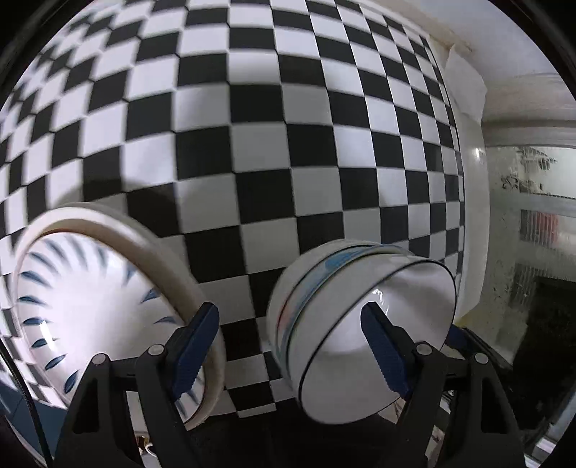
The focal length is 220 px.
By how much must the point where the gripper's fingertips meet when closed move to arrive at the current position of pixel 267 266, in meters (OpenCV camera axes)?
(-0.018, -0.019, 0.044)

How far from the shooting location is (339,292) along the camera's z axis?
9.2 centimetres

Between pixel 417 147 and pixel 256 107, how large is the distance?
0.612ft

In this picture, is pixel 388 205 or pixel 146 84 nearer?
pixel 146 84

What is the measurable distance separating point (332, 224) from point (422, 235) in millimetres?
130

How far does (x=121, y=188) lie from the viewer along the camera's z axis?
0.126 m

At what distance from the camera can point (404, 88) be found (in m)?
0.194

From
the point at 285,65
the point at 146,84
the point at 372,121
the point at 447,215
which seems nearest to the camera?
the point at 146,84

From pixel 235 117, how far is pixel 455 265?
349 mm

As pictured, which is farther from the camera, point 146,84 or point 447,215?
point 447,215

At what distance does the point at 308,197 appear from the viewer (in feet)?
0.580

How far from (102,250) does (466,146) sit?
1.539 feet

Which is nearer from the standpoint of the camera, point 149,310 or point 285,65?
point 149,310

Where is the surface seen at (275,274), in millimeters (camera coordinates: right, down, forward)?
(-12, 23, 177)

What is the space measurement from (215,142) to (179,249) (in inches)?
3.32

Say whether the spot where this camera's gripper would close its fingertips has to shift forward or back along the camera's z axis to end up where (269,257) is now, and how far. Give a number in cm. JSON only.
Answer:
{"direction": "forward", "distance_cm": 4.3}

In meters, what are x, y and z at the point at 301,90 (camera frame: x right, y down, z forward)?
(0.010, -0.136, 0.159)

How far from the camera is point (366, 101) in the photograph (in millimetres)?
180

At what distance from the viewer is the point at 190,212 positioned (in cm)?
14.8

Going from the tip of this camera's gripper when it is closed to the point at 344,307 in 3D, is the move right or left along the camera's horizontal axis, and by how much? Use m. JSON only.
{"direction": "right", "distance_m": 0.022}

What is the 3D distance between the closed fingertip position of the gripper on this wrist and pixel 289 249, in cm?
5.8

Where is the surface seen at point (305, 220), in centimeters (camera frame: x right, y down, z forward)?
(1.3, -2.1, 17.9)

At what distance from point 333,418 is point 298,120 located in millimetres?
216

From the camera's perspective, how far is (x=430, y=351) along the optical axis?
6.9 centimetres

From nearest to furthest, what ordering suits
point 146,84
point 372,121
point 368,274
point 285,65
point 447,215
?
1. point 368,274
2. point 146,84
3. point 285,65
4. point 372,121
5. point 447,215

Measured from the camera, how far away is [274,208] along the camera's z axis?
16.9 centimetres

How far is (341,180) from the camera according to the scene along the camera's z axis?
184 millimetres
